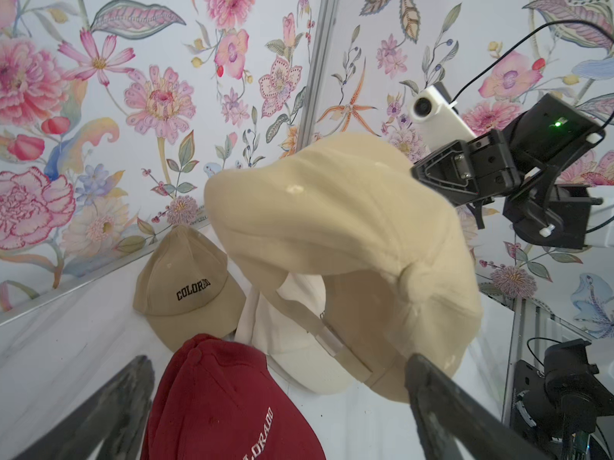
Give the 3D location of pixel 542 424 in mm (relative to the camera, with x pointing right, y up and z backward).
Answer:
(369, -288, -457)

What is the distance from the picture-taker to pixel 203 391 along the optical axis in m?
0.277

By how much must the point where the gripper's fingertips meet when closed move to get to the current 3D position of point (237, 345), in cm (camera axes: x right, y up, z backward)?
(-9.0, -10.3, -26.3)

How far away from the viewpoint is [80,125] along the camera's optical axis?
39.9 centimetres

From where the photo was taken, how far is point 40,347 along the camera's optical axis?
0.379m

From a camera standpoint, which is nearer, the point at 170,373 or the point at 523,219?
the point at 170,373

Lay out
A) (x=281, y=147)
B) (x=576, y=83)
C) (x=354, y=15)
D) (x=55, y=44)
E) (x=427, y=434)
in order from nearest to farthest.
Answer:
(x=427, y=434)
(x=55, y=44)
(x=576, y=83)
(x=354, y=15)
(x=281, y=147)

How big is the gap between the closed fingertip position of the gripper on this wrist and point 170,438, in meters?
0.285

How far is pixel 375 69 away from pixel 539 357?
2.411 ft

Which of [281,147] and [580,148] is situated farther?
[281,147]

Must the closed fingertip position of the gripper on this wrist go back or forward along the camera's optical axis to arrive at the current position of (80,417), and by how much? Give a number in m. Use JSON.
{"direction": "back", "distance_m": 0.034}

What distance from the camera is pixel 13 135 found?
1.106 ft

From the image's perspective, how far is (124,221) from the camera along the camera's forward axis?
537 mm

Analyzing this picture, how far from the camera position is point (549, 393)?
435 mm

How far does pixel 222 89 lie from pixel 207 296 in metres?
0.451

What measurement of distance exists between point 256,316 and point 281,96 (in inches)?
23.75

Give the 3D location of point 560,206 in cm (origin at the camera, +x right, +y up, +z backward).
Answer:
(27.6, 2.5, -31.4)

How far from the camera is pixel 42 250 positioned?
16.89 inches

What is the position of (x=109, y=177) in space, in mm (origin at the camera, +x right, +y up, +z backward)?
(-396, 98, -475)

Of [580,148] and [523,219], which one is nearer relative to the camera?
[580,148]

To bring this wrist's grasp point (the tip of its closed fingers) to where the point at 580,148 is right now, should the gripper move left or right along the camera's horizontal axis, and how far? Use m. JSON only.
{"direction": "right", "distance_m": 0.266}

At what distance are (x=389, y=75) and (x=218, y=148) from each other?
0.495 m

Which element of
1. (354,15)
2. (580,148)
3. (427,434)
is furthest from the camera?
(354,15)

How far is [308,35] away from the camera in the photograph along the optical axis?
730mm

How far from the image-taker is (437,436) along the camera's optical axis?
0.086 meters

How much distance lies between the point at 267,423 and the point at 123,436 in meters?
0.282

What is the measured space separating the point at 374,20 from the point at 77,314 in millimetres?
913
